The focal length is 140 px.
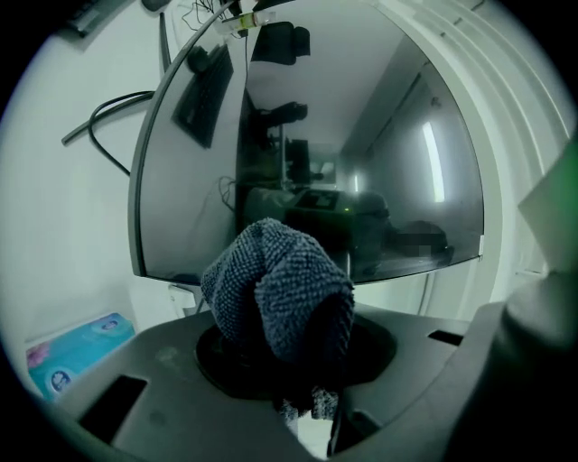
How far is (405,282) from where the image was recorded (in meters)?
0.52

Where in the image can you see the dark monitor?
(307,161)

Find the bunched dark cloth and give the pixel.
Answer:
[275,298]

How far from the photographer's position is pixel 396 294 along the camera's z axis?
0.52 metres

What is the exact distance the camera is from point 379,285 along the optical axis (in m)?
0.51
